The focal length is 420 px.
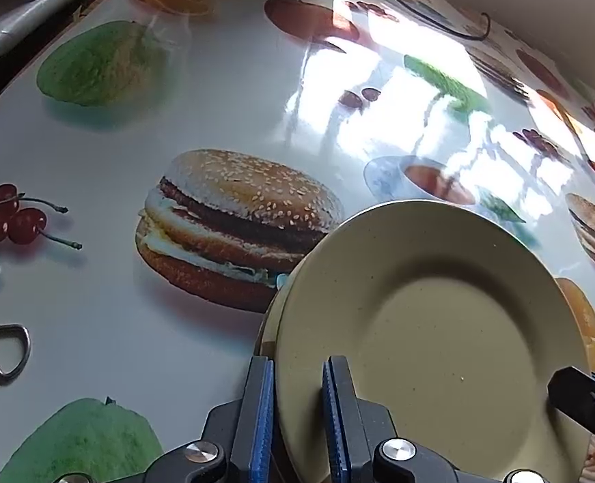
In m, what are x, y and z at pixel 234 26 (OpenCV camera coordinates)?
(-0.045, -0.156, 0.273)

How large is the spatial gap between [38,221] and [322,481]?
148 mm

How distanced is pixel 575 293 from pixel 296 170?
205mm

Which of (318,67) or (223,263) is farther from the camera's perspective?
(318,67)

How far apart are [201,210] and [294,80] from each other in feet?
0.40

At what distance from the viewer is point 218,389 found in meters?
0.14

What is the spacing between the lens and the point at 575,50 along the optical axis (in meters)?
0.56

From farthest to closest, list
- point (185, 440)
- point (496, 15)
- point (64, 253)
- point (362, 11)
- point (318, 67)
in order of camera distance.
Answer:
point (496, 15), point (362, 11), point (318, 67), point (64, 253), point (185, 440)

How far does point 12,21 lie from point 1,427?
270mm

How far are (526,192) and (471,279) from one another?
0.16 m

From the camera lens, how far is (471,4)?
55.5 centimetres

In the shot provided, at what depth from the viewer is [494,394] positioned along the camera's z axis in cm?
14.5

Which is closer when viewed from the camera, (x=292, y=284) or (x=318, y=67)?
(x=292, y=284)

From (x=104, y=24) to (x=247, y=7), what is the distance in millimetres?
115

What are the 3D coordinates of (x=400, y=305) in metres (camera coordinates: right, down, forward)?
(0.038, 0.023, 0.151)

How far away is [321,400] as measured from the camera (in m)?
0.12

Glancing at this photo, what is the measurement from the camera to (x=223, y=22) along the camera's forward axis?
0.27 metres

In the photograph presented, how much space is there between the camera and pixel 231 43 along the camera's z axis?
258mm

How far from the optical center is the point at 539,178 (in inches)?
11.86

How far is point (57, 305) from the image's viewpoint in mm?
139

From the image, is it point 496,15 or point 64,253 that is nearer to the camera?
point 64,253

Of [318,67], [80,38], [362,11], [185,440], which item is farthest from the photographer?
[362,11]

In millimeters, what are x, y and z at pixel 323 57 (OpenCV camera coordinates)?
(19, -133, 283)
